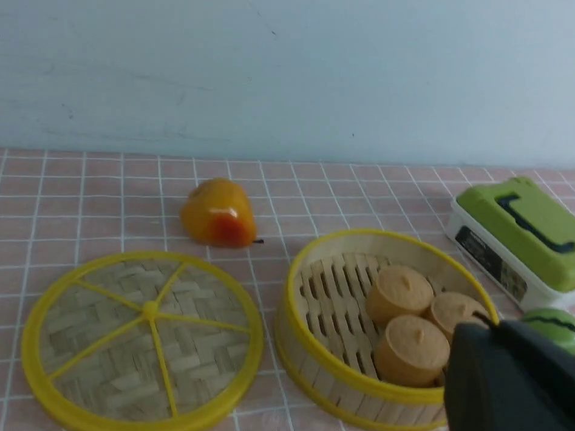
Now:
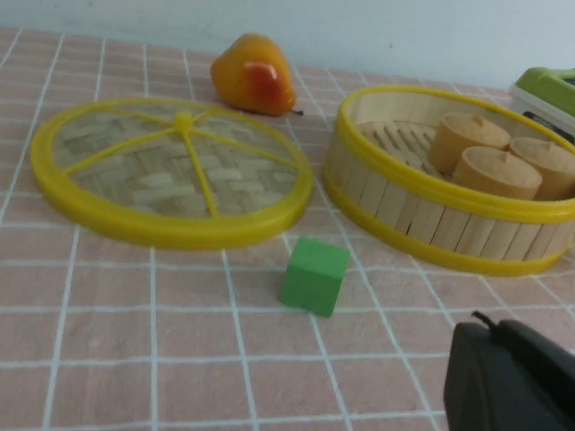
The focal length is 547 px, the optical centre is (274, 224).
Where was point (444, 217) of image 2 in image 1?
[365, 401]
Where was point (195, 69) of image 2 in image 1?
[168, 187]
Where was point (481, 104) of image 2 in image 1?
[416, 243]
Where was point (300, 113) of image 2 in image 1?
[261, 241]
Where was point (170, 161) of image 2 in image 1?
[139, 355]
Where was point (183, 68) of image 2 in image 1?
[158, 188]
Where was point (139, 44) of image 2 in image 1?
[116, 155]
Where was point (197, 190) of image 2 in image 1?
[160, 387]
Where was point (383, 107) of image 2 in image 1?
[330, 247]
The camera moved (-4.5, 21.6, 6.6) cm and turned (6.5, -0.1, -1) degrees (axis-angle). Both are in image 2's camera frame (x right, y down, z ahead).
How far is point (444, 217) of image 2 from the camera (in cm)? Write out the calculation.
Match in image 1: (365, 401)
Lens distortion: small
Without the rotation = (365, 401) rotated by (-6.5, 0.1, 1) degrees = (366, 474)
Disparity in y = 474 - 217 = 257 px
Pixels from centre = 474 - 224 = 250 px
Depth = (focal length · move down - pixels from centre · move ahead) / disparity = (547 · 21.6 - 250 · 6.6) / 257 = (11815.2 - 1650) / 257 = 10165.2 / 257 = 39.6 cm
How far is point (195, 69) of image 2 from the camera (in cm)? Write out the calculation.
Match in image 1: (168, 187)
Lens distortion: small
Without the rotation = (168, 187) rotated by (-6.5, 0.1, 1) degrees = (169, 247)
Disparity in y = 247 - 69 = 178 px
Pixels from centre = 247 - 224 = 23 px
Depth = (focal length · move down - pixels from centre · move ahead) / disparity = (547 · 21.6 - 23 · 6.6) / 178 = (11815.2 - 151.8) / 178 = 11663.4 / 178 = 65.5 cm
